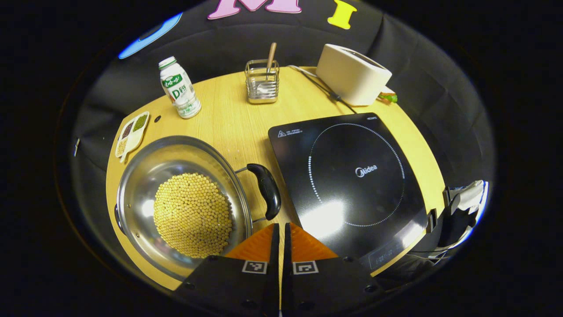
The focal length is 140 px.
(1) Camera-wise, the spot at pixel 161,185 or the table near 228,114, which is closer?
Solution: spot at pixel 161,185
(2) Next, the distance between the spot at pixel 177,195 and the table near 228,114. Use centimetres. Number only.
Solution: 24.0
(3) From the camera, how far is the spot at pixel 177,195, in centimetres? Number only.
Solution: 21.7
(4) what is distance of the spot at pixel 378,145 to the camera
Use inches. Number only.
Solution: 8.6
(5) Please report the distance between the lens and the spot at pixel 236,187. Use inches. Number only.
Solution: 6.6
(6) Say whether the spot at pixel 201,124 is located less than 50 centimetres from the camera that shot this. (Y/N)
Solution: Y
